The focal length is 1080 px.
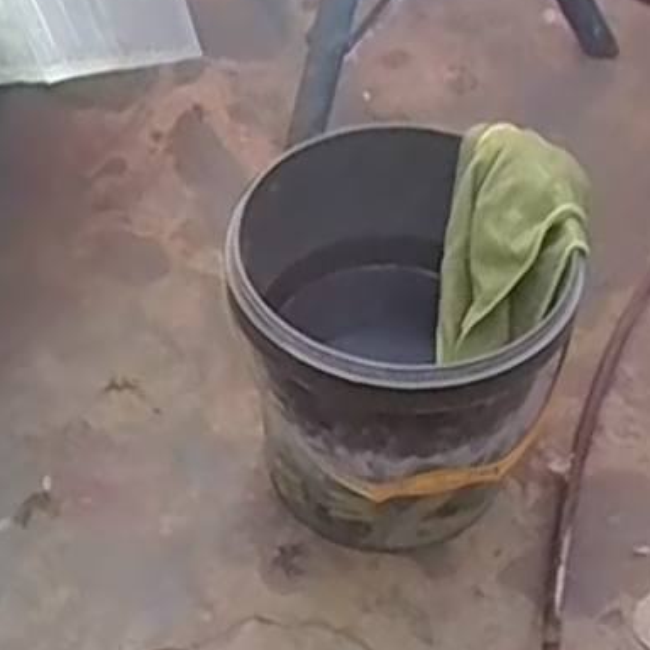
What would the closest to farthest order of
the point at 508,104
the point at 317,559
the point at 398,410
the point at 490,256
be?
the point at 398,410, the point at 490,256, the point at 317,559, the point at 508,104

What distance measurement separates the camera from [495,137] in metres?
0.750

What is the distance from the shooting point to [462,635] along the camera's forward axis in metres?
0.783

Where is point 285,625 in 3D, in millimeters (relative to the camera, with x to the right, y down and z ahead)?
(-29, 222, 786)

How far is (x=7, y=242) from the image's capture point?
1029mm

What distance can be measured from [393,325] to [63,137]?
427 mm

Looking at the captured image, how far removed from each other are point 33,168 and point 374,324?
0.409m

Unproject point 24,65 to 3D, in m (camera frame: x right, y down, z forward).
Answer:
(-0.199, -0.172, 0.742)

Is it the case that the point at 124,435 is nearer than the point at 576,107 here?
Yes

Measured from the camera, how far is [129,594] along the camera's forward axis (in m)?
0.794

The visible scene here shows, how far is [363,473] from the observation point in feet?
2.368

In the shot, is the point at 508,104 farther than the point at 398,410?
Yes

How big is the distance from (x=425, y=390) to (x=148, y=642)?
11.79 inches

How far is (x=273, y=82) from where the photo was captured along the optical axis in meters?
1.192

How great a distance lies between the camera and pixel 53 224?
3.457 feet

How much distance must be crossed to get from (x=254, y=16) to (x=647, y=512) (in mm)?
768

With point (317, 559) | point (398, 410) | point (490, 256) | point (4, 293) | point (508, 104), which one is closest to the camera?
point (398, 410)

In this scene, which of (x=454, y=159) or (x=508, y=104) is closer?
(x=454, y=159)

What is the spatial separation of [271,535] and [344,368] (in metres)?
0.246

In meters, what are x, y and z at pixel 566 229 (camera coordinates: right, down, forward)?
(0.158, -0.062, 0.704)

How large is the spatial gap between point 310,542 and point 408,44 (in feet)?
2.024

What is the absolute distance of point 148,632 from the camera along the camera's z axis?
777 millimetres

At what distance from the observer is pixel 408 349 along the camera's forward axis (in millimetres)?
860
